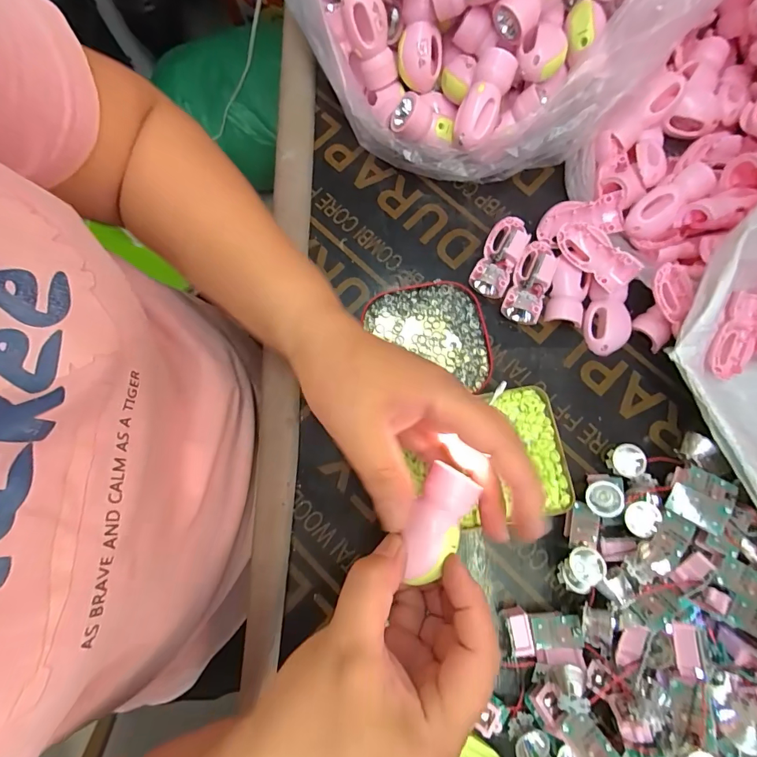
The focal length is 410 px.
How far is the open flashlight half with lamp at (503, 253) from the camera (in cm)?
34.5
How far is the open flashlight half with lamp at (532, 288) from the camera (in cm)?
34.1
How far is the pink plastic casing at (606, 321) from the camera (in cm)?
33.8
